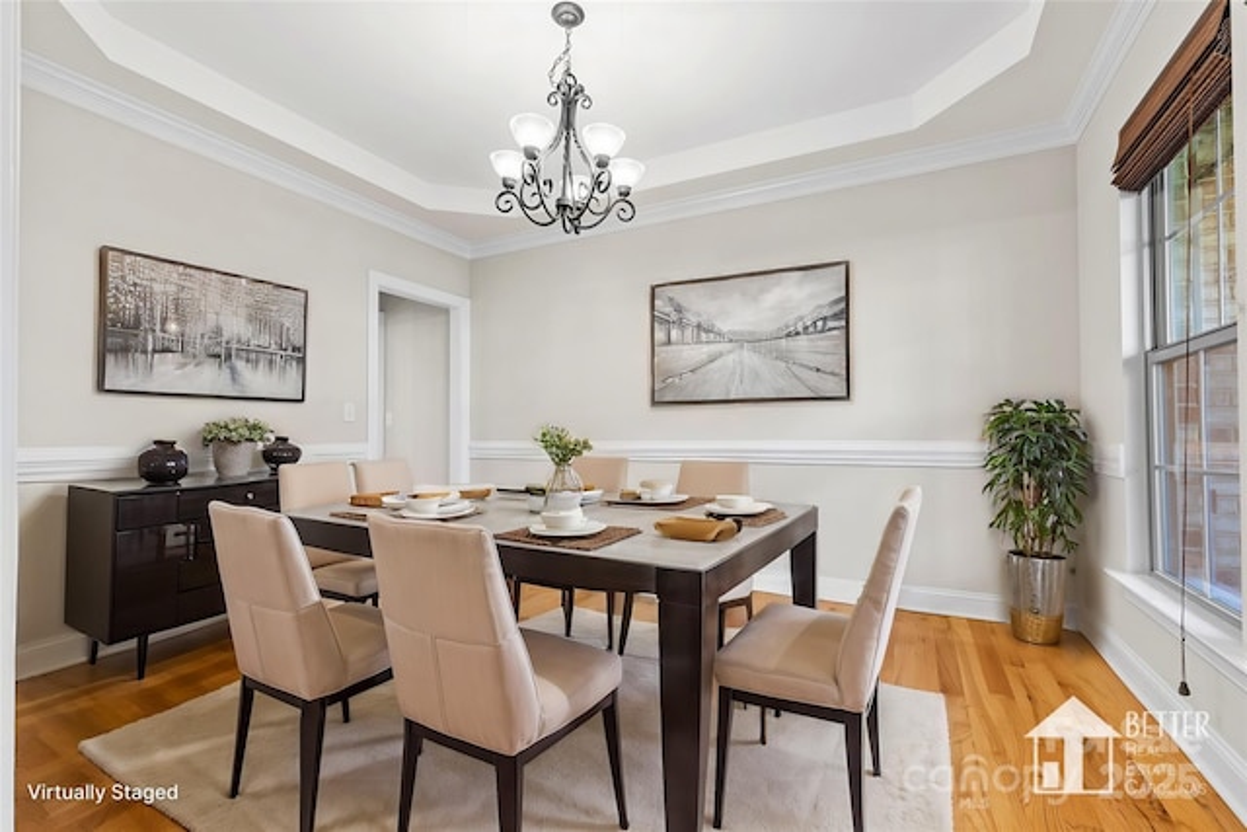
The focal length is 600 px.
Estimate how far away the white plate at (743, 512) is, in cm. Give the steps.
Opposite edges: (703, 509), (773, 509)
Actual size ≈ 25.3 cm
Size in pixels = 773 - 703 = 70 px
Depth = focal length · actual size / size in pixels = 600 · 25.3 / 70 = 216.9 cm
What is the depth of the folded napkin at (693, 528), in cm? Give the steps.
Opposite edges: (655, 526), (740, 531)
Actual size ≈ 24.9 cm
Size in pixels = √((740 - 655)² + (531 - 526)²) = 85 px
Depth = focal length · actual size / size in pixels = 600 · 24.9 / 85 = 175.8 cm
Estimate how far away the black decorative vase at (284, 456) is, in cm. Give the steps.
Opposite edges: (268, 468), (299, 446)
Actual size ≈ 20.7 cm
Size in pixels = √((299 - 268)² + (468 - 446)²) = 38 px
Depth = focal length · actual size / size in pixels = 600 · 20.7 / 38 = 326.8 cm
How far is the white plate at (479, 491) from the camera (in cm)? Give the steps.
Opposite edges: (457, 492), (496, 490)
Actual size ≈ 16.9 cm
Size in pixels = √((496 - 457)² + (492 - 490)²) = 39 px
Depth = focal length · actual size / size in pixels = 600 · 16.9 / 39 = 260.0 cm
